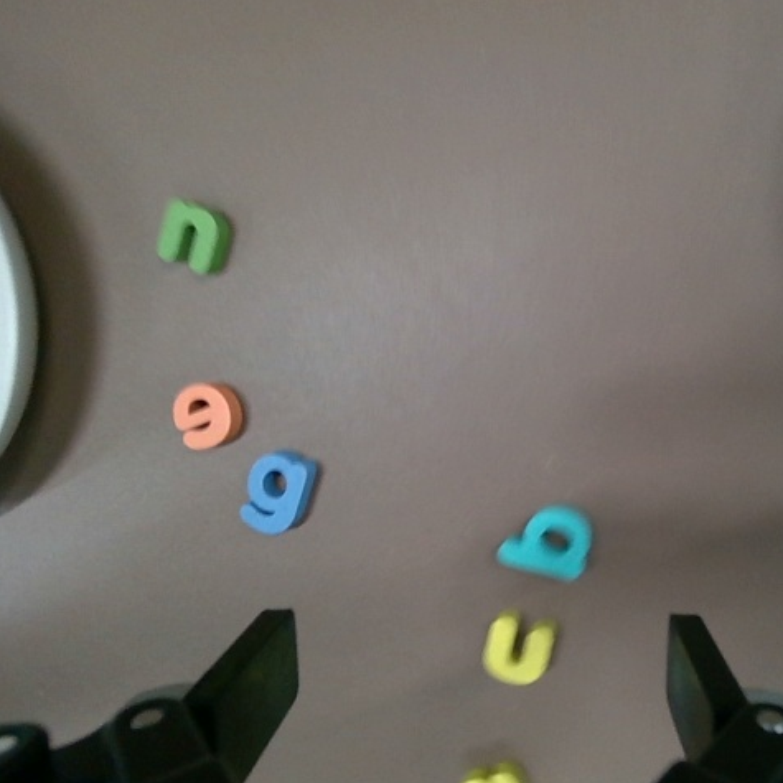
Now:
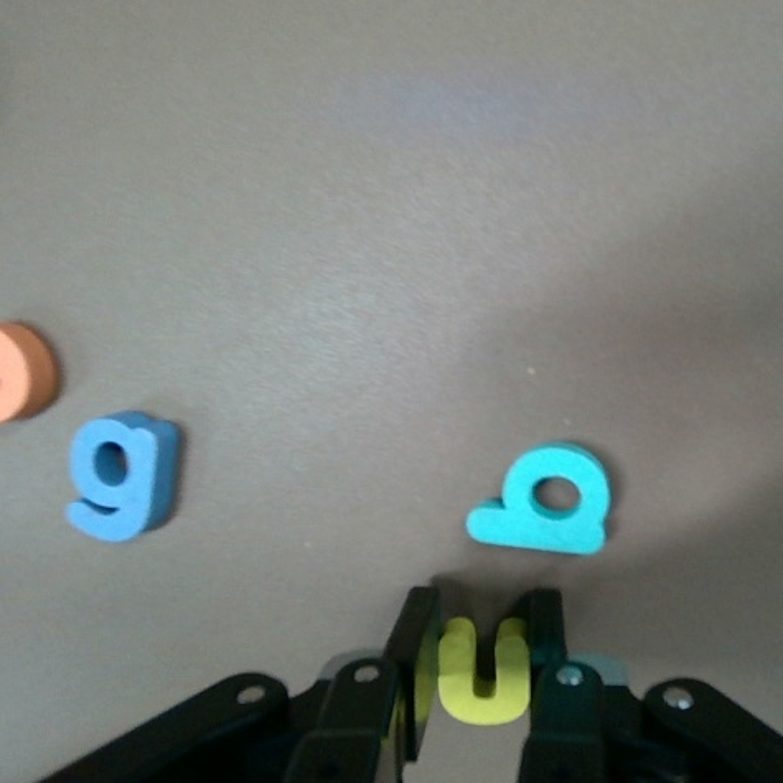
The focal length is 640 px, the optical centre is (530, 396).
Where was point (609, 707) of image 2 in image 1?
on the gripper
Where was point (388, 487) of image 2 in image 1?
[449, 520]
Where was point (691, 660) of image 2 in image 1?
[630, 654]
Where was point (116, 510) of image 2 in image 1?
[272, 513]
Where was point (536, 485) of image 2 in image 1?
[543, 534]
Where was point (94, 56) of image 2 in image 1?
[301, 231]
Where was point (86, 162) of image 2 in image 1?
[284, 293]
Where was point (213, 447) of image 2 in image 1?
[339, 480]
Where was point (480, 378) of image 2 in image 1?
[516, 460]
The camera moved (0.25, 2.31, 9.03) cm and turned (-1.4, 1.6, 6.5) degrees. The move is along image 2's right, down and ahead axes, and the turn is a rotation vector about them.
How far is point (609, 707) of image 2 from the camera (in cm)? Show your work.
Same point in image 1: it moves with the camera, so can't triangulate
Depth ~ 11.4 cm
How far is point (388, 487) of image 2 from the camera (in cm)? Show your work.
Same point in image 1: (449, 520)
Lens distortion: small
Corrected for the turn = (449, 520) rotated by (1.4, -1.6, -6.5) degrees = (445, 514)
Disparity in x = 445 - 388 = 57 px
Pixels from centre = 445 - 530 = -85 px
Depth = (focal length * move right - pixels from centre * move ahead) / disparity = (640 * 0.25 - (-85) * 9.03) / 57 = (160 - (-767.55)) / 57 = 927.55 / 57 = 16.3 cm
